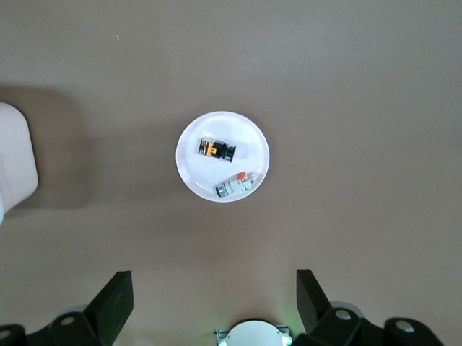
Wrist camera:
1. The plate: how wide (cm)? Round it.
19
